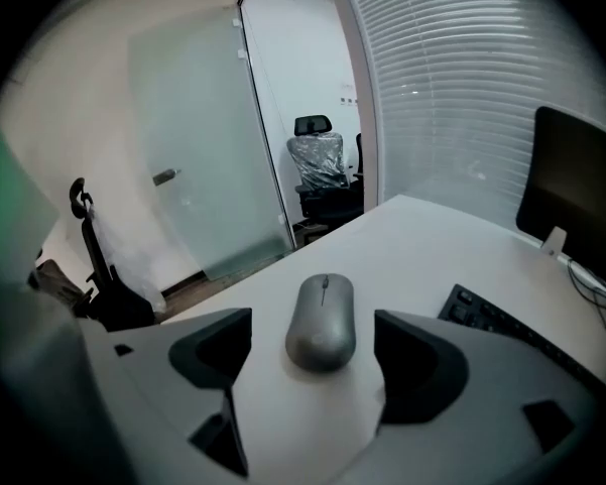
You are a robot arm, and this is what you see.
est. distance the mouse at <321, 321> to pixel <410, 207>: 13.4 inches
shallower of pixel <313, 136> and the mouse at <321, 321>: the mouse at <321, 321>
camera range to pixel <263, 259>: 58.6 inches
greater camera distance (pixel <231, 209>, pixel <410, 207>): pixel <231, 209>
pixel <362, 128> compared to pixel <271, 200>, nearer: pixel <362, 128>
